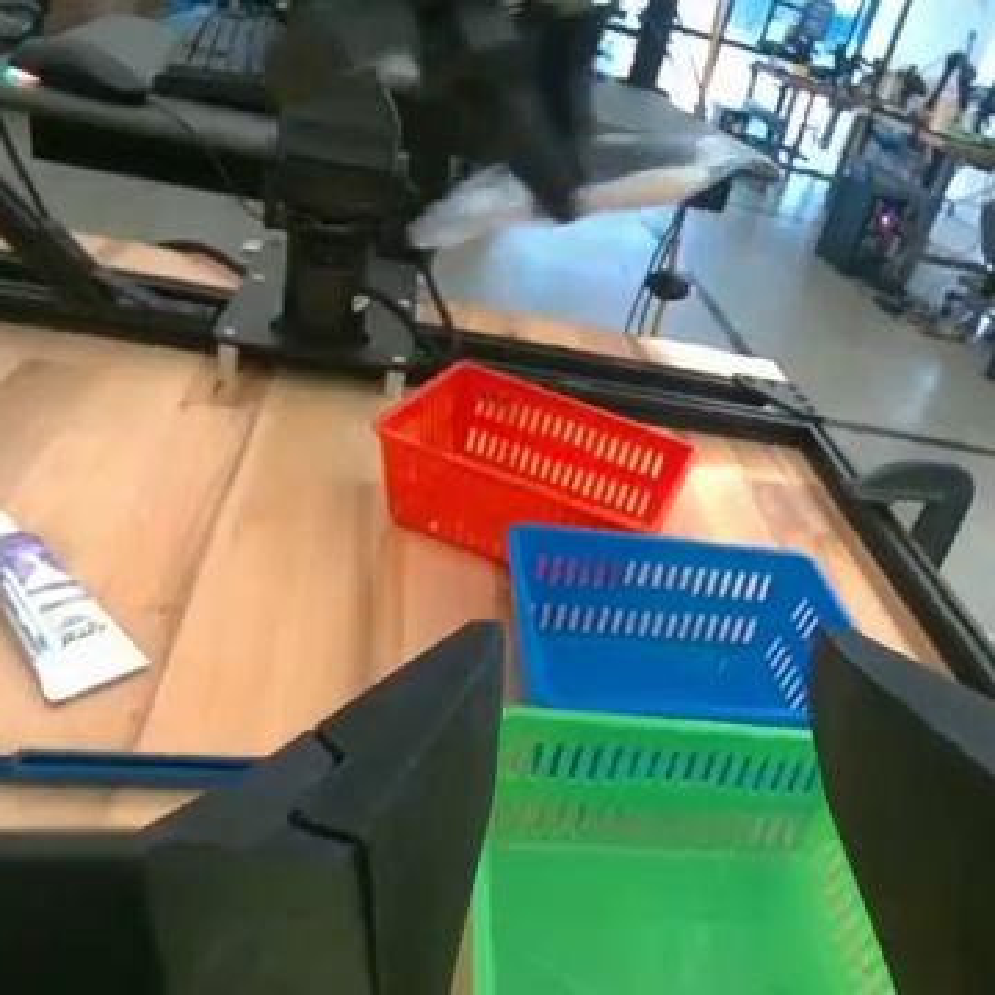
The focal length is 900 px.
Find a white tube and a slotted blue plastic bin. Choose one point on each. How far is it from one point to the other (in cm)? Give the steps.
White tube: at (84, 653), depth ~ 34.1 cm
Slotted blue plastic bin: at (667, 623), depth ~ 43.9 cm
Gap in the image plane ~ 23.2 cm
Depth gap = 43.9 - 34.1 = 9.8 cm
Total distance = sqrt(gap in the image plane**2 + depth gap**2) = sqrt(23.2**2 + 9.8**2) = 25.2 cm
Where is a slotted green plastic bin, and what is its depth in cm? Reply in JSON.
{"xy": [667, 883], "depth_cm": 32.0}
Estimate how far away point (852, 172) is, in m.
4.79
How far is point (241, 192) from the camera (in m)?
0.84
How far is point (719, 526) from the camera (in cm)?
55.7
